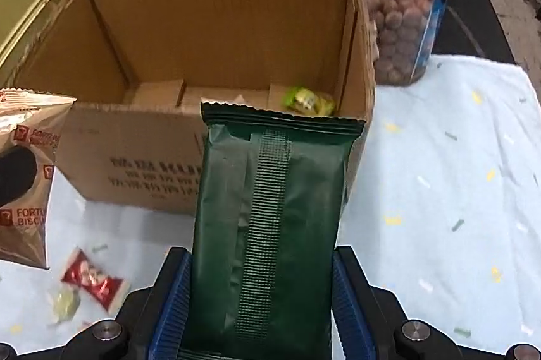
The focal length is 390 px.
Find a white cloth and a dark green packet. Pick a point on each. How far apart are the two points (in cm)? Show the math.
White cloth: at (456, 220), depth ≈ 31.4 cm
Dark green packet: at (273, 174), depth ≈ 12.0 cm
Gap across the image ≈ 17.9 cm
Depth gap = 31.4 − 12.0 = 19.4 cm
Total distance = √(gap across the image² + depth gap²) = √(17.9² + 19.4²) = 26.4 cm
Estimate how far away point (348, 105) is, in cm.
28.5
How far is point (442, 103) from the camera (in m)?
0.380
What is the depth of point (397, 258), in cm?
30.2
